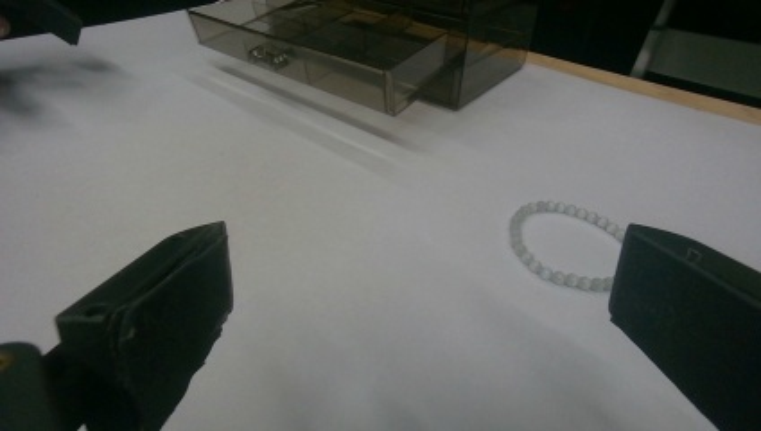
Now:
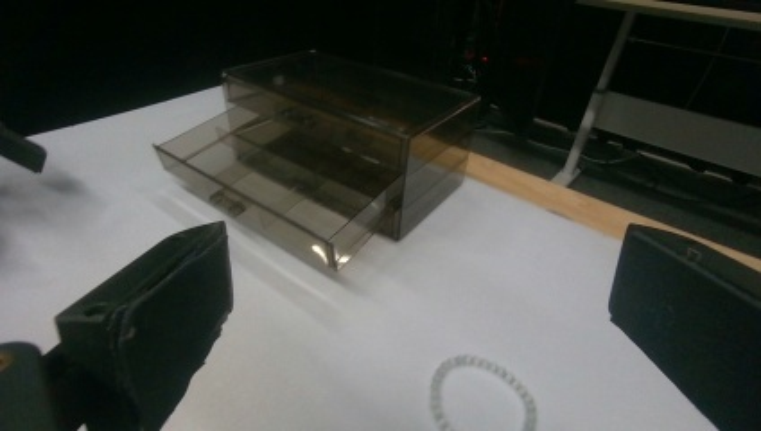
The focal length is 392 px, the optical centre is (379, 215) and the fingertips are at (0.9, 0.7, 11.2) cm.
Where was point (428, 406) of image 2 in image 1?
[508, 245]
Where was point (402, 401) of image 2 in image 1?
[477, 241]
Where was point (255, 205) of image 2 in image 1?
[300, 55]
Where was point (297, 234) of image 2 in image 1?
[347, 82]
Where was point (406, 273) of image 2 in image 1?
[469, 137]
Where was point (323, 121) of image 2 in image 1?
out of view
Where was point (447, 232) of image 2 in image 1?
[512, 105]
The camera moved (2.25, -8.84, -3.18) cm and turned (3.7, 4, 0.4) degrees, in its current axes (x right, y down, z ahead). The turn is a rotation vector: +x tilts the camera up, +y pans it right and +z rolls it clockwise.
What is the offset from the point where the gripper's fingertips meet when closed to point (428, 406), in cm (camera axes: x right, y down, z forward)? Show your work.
Match in image 1: (508, 245)
Lens distortion: small
Corrected for the turn = (508, 245) rotated by (-3.7, -4, -0.4) degrees = (479, 269)
Disparity in y = 269 - 406 = -137 px
Pixels from centre = 269 - 215 = 54 px
Depth = (focal length × move down - pixels from centre × move ahead) / disparity = (392 × (-8.84) - 54 × (-3.18)) / (-137) = (-3465.28 - (-171.72)) / (-137) = -3293.56 / (-137) = 24.0 cm
Right of the camera ≈ 3.0 cm
Down from the camera ≈ 11.9 cm
Offset = (right, down, depth) - fingertips = (3.0, 11.9, 24.0) - (0.9, 0.7, 11.2) = (2.1, 11.2, 12.8) cm
Between the fingers? no
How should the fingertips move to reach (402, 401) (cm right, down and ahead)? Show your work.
Match in image 1: (477, 241)
Lens distortion: small
Corrected for the turn = (477, 241) rotated by (-3.7, -4, -0.4) degrees = (449, 265)
Disparity in y = 265 - 401 = -136 px
Pixels from centre = 265 - 215 = 50 px
Depth = (focal length × move down - pixels from centre × move ahead) / disparity = (392 × (-8.84) - 50 × (-3.18)) / (-136) = (-3465.28 - (-159)) / (-136) = -3306.28 / (-136) = 24.3 cm
Right of the camera = (x - centre x) × depth / focal length = (402 - 379) × 24.3 / 392 = 1.4 cm
Down from the camera = (y - centre y) × depth / focal length = (401 - 215) × 24.3 / 392 = 11.5 cm
Offset = (right, down, depth) - fingertips = (1.4, 11.5, 24.3) - (0.9, 0.7, 11.2) = (0.5, 10.8, 13.1) cm
Between the fingers? no
